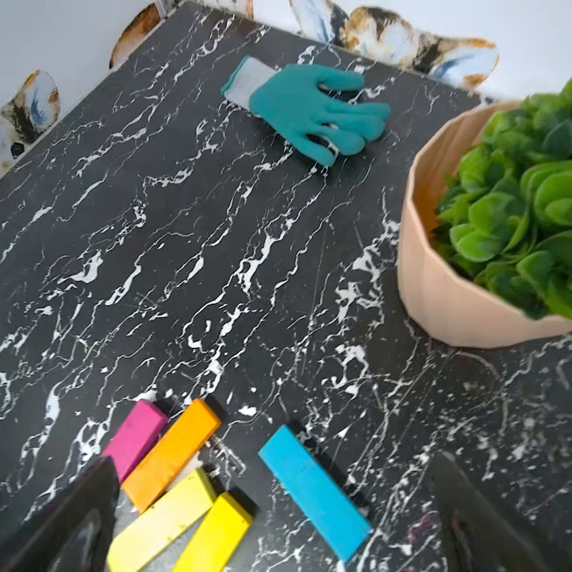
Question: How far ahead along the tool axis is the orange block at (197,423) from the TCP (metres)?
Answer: I'd say 0.129 m.

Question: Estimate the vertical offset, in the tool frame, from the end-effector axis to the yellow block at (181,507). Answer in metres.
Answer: Move the gripper 0.162 m down.

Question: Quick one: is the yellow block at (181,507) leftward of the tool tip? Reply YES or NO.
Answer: YES

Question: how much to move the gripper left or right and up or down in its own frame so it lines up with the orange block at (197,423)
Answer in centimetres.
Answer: You'd move 6.9 cm left and 12.4 cm down.

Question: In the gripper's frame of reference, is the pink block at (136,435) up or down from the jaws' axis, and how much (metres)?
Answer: It's 0.137 m down in the gripper's frame.

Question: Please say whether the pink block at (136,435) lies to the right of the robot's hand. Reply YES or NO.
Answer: NO

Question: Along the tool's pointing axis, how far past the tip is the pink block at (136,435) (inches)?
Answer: 5.0 in along the approach axis.

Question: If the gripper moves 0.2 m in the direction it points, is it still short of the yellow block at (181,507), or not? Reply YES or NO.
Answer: NO

